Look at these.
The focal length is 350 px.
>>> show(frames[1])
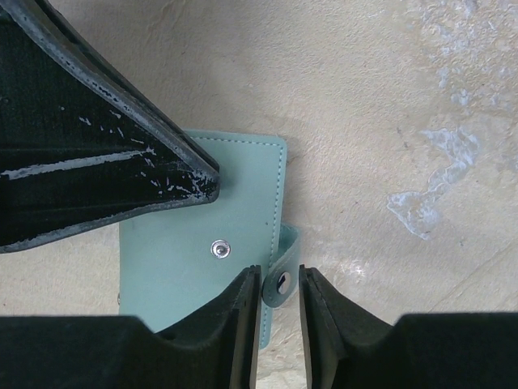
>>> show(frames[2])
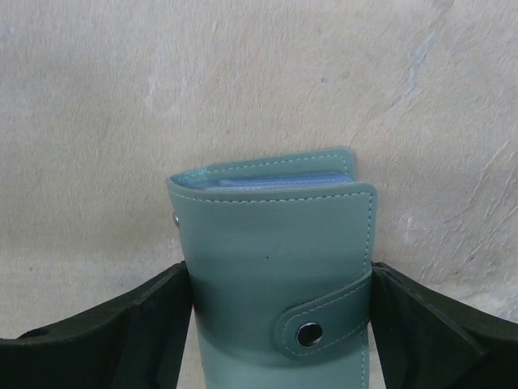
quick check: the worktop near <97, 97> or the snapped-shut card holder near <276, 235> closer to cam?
the snapped-shut card holder

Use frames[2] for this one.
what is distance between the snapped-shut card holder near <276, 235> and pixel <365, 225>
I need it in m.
0.029 metres

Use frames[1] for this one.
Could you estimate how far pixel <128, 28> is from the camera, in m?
0.165 metres

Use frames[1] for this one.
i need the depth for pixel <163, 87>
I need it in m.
0.170 metres

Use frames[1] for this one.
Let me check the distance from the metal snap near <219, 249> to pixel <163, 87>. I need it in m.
0.081 metres

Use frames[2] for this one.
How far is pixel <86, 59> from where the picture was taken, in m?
0.137 metres

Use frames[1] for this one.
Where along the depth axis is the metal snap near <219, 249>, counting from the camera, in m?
0.164 metres

